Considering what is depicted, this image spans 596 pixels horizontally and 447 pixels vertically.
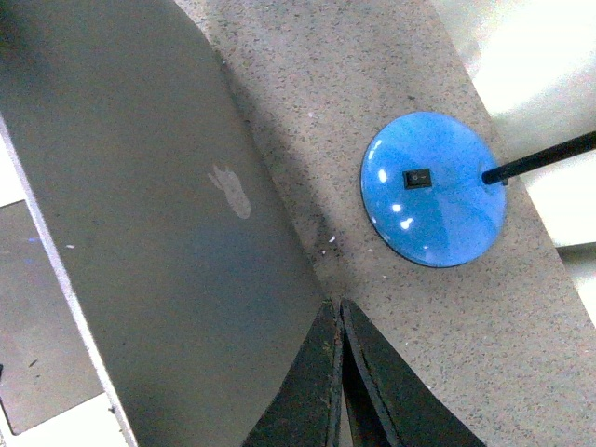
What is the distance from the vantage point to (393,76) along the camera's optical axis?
13.81 inches

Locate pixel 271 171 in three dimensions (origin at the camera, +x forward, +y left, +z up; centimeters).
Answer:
(30.0, 2.2, 4.5)

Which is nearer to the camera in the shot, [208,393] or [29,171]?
[29,171]

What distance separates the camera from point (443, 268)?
1.059 ft

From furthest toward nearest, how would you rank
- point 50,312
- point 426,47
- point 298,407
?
point 426,47 > point 50,312 > point 298,407

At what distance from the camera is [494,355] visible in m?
0.318

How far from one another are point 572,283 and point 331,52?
0.319 meters

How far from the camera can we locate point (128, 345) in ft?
0.249

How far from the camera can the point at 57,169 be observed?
0.076m

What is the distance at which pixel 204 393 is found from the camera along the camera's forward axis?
0.089m

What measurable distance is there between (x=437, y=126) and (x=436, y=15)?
0.460 ft

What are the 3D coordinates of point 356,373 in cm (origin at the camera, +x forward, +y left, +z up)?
(8.0, -1.3, -3.2)

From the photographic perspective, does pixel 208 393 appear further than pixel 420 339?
No

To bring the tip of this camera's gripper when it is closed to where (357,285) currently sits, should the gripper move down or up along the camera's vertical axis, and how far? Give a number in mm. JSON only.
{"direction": "down", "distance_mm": 24}

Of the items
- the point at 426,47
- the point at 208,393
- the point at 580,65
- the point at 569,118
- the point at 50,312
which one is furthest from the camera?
the point at 426,47

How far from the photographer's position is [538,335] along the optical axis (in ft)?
1.093

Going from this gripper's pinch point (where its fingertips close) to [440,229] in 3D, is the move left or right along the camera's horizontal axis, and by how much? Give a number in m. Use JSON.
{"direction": "right", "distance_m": 0.111}

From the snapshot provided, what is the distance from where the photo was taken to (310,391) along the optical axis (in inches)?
2.61

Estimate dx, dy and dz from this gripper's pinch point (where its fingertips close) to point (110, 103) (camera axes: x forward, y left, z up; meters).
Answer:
(0.004, 0.061, 0.058)

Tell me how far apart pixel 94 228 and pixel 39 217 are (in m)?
0.012

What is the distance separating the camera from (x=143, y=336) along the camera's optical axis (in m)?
0.081

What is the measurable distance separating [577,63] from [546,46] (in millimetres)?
28

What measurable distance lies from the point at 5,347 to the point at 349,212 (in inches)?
10.03

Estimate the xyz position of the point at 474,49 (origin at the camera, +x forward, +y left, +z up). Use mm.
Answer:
(387, -186, 188)

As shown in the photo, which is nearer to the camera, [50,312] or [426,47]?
[50,312]

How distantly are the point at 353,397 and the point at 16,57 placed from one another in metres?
0.102

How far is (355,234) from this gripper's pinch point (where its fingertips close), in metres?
0.212
